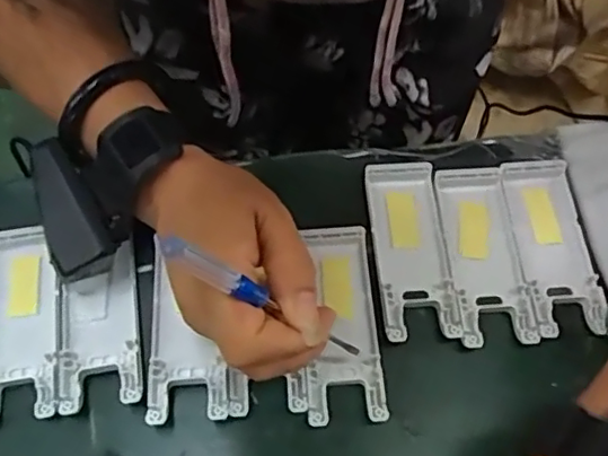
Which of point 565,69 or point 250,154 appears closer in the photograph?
point 250,154

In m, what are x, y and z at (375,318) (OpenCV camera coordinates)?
(0.038, 0.048, 0.343)

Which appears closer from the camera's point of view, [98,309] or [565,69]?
[98,309]

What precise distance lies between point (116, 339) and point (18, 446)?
6.8cm

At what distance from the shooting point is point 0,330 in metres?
0.342

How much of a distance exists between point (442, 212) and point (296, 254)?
117 mm

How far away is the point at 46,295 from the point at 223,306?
0.437 feet

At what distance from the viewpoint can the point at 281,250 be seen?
291mm

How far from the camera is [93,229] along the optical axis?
1.056 ft

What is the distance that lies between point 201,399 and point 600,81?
3.553 ft

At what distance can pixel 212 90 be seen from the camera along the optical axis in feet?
1.899

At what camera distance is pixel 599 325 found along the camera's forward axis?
1.114ft

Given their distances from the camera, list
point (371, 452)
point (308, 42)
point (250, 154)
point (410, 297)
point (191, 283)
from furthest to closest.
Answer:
point (250, 154), point (308, 42), point (410, 297), point (371, 452), point (191, 283)

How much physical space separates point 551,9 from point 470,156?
0.938 meters

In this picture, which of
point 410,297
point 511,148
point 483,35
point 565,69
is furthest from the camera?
point 565,69

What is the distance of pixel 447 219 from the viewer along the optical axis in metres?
0.370

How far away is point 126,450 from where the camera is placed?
0.318 meters

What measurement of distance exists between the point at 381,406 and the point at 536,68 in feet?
3.417

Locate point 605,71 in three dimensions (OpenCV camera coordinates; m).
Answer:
(0.540, -0.280, 1.159)

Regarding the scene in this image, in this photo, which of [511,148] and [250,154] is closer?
[511,148]

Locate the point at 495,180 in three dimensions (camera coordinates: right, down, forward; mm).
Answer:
(113, -28, 380)

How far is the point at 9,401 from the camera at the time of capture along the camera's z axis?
0.327m

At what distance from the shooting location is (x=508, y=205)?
37.4cm
